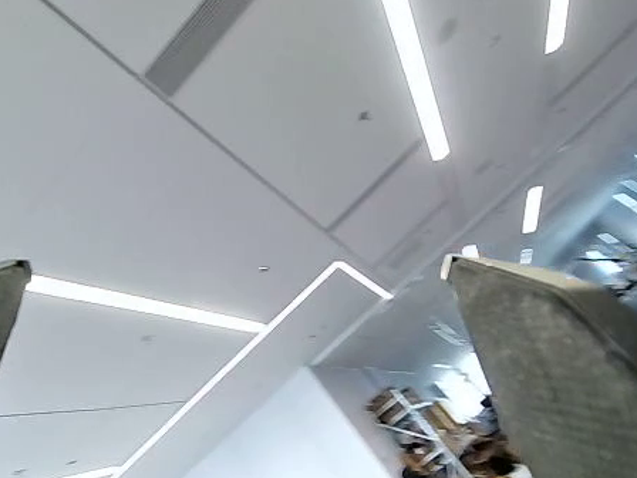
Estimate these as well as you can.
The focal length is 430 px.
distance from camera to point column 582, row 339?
6.0 cm
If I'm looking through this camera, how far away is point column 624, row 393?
5.3 cm
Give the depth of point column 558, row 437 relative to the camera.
6.4 cm
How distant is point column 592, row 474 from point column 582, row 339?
1.7 cm
